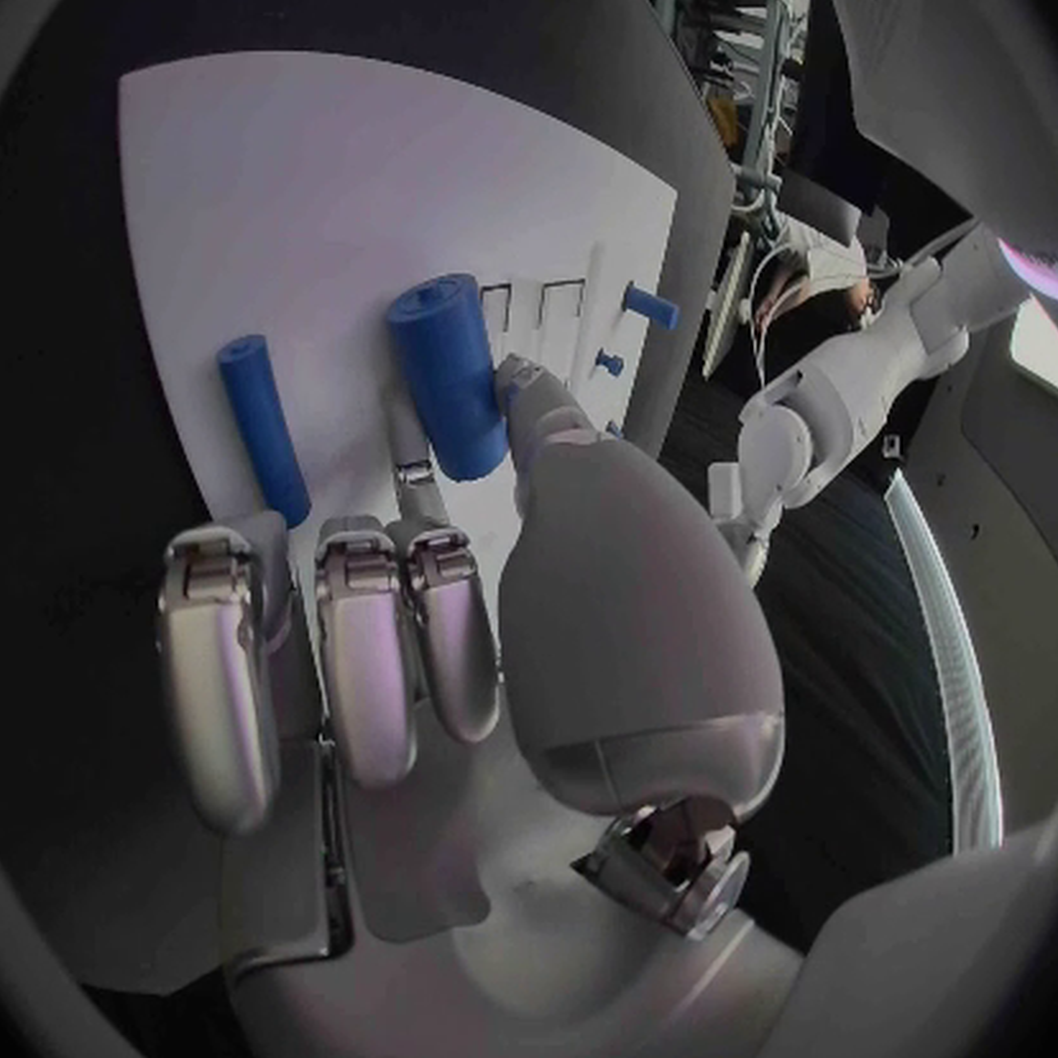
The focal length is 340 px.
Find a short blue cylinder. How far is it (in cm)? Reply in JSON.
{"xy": [445, 374], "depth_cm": 11.6}
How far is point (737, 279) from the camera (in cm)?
128.3
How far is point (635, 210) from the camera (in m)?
0.223
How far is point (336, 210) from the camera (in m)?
0.085
